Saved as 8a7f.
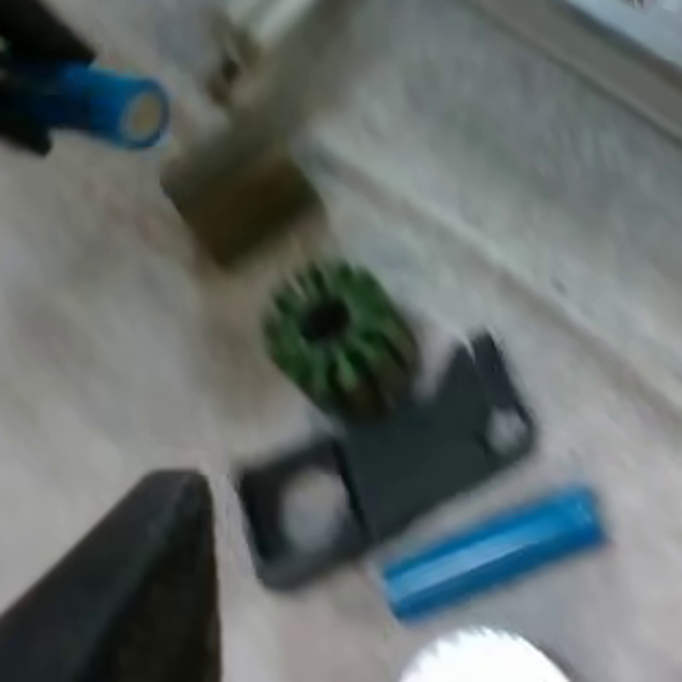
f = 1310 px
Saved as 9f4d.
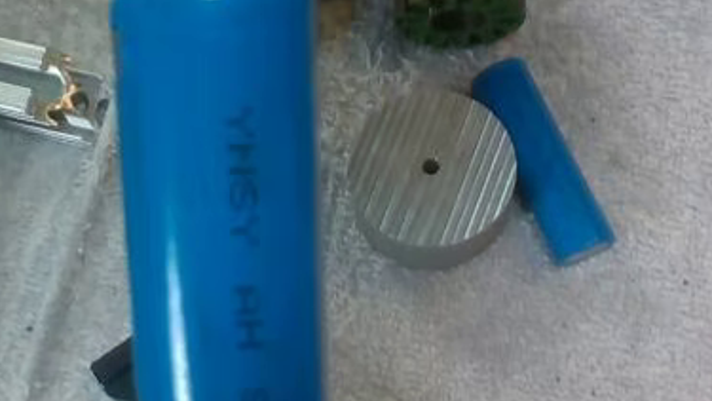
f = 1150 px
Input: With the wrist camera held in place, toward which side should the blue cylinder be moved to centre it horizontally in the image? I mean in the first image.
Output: Left.
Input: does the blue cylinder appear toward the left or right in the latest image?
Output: Left.
